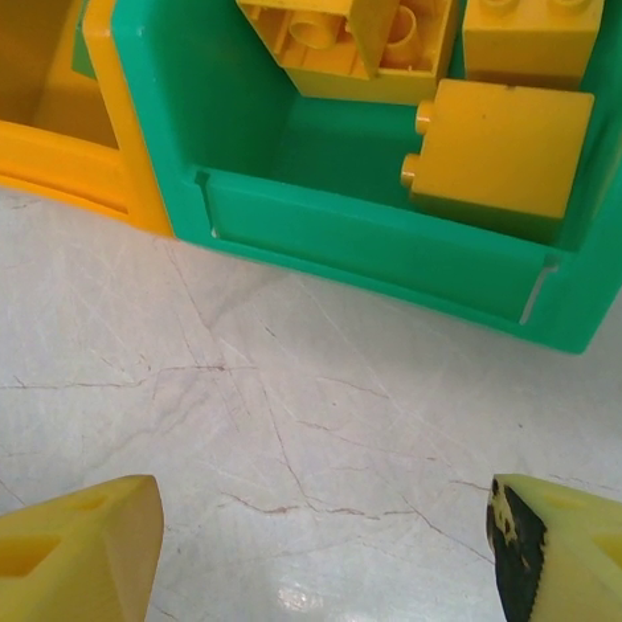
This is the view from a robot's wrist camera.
Relative to my gripper, is the yellow bin located at column 25, row 138 on the left or the right?
left
What's the vertical misalignment between the gripper heading and the green bin located at column 220, row 119, seen in the wrist cam in cm? Round it.
up: 5 cm
Before grasping the green bin located at column 220, row 119, should you move the gripper right? True or false?
false
Going 16 cm along the direction the fingers point: short of the green bin located at column 220, row 119 still? True or false?
false
Depth of the yellow bin located at column 25, row 138 from the viewer in cm? Round it.
17 cm
